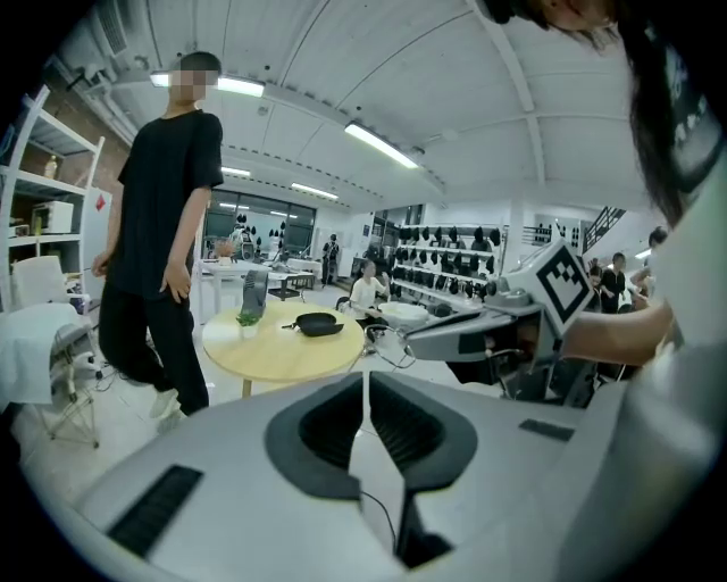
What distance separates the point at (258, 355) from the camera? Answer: 0.40 m.
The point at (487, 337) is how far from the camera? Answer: 0.13 m.
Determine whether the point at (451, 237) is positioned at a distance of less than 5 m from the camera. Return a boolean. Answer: True
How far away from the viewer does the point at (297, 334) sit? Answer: 0.56 m.
